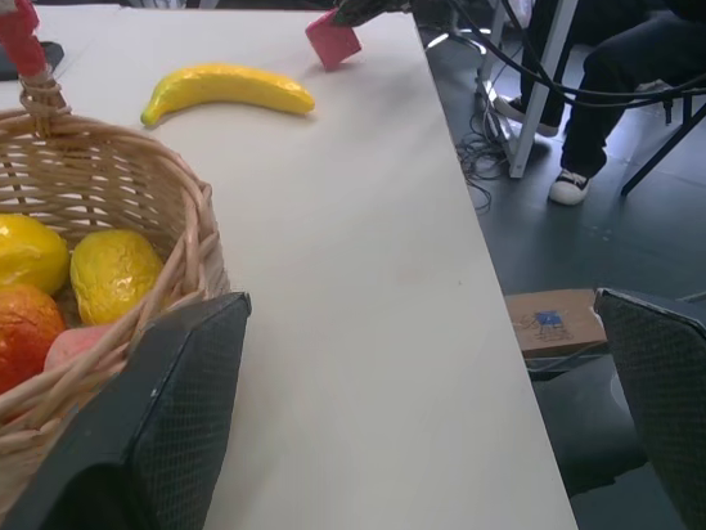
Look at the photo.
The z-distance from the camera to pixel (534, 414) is 254 millimeters.
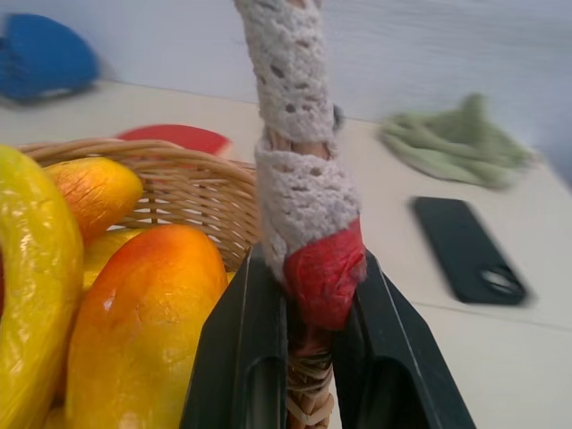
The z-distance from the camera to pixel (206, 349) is 59 millimeters.
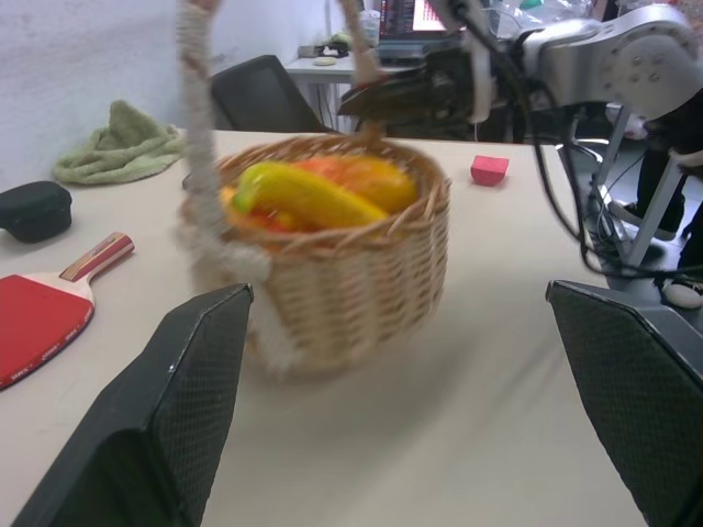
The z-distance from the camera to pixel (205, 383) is 71 millimeters.
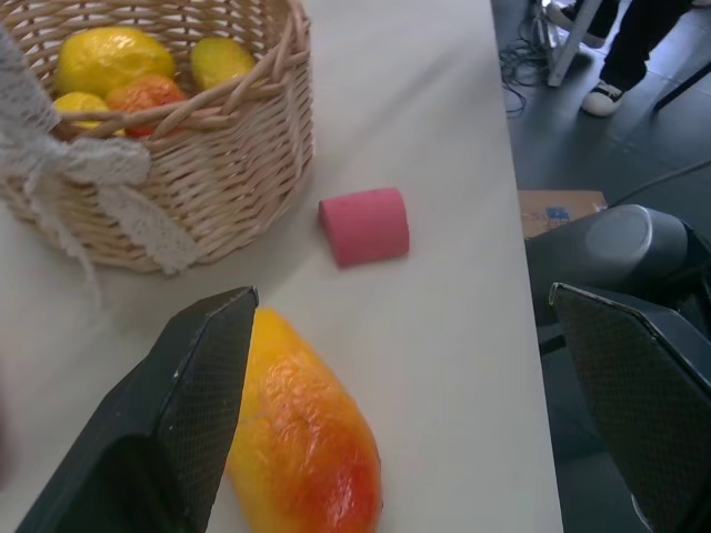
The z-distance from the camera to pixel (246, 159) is 208 millimeters.
